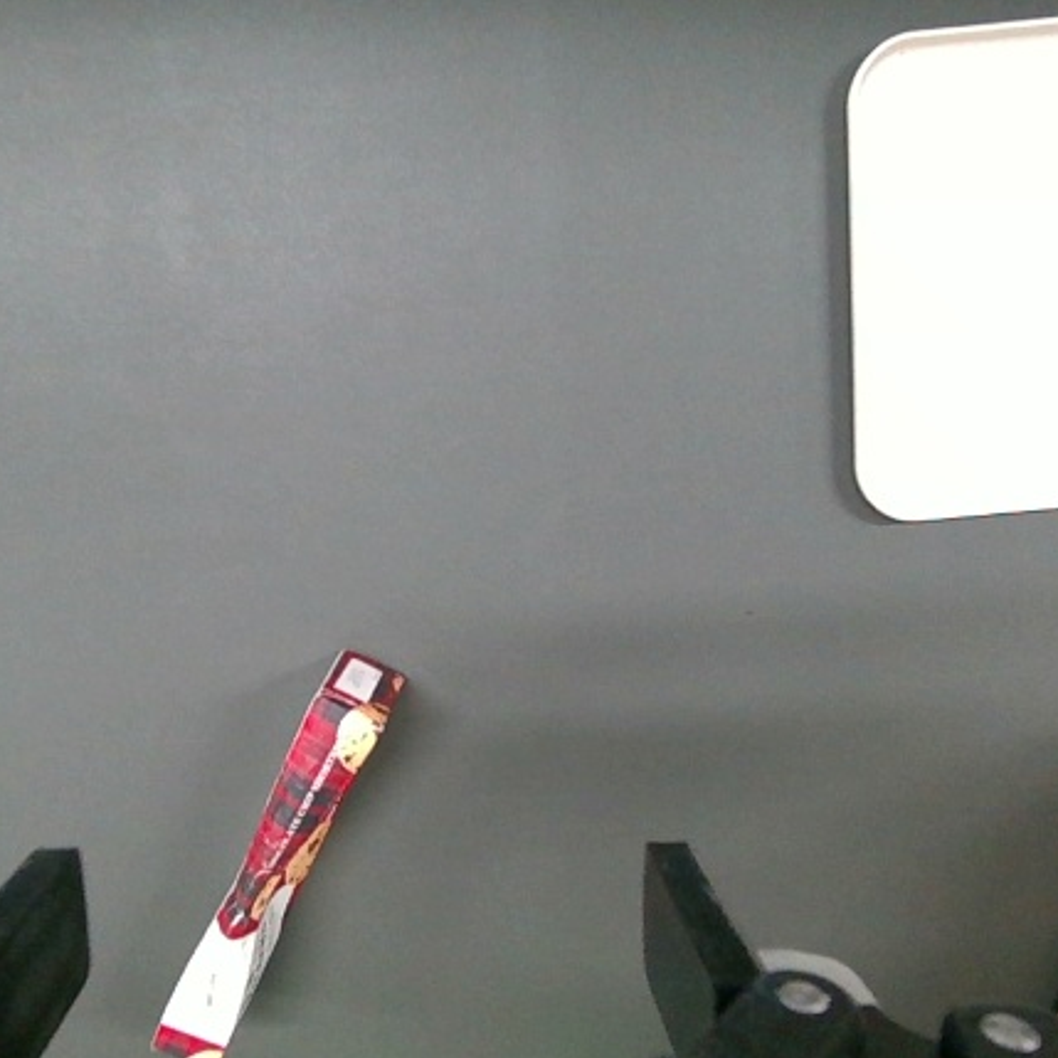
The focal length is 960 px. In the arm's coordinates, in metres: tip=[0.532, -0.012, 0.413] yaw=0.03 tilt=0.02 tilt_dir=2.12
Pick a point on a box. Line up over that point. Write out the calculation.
Box: at (294, 847)
Going straight down, the gripper lands at: (412, 531)
Offset right in the image ≈ -0.068 m
Offset up in the image ≈ -0.168 m
Image right, in the arm's axes = (cos(yaw), sin(yaw)) = (cos(0.03), sin(0.03)) = (1.000, 0.030)
Image up, in the arm's axes = (-sin(yaw), cos(yaw)) = (-0.030, 1.000)
Move = offset right × image right + offset up × image up = -0.068 × (1.000, 0.030) + (-0.168) × (-0.030, 1.000) = (-0.063, -0.170) m
Target = tip + move = (0.532, -0.012) + (-0.063, -0.170) = (0.469, -0.182) m
Length of the move = √((-0.063)² + (-0.170)²) = 0.181 m
Lined up already (within 0.02 m)? 0.181 ≥ 0.02, so no
